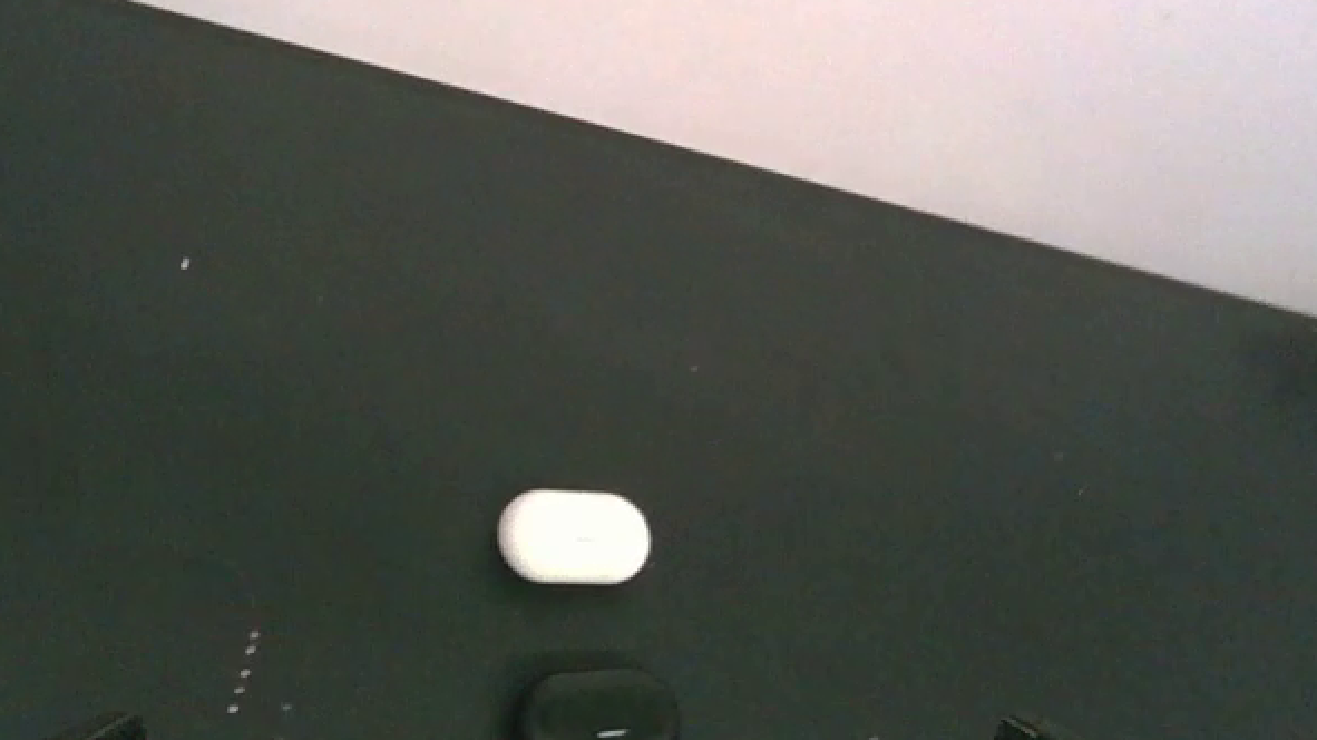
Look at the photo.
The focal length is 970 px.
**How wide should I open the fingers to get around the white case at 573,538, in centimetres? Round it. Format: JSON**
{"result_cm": 4}

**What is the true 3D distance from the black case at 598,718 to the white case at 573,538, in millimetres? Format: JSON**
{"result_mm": 70}

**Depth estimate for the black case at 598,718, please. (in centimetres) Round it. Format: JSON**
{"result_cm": 38}

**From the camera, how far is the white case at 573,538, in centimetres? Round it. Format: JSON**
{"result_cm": 41}

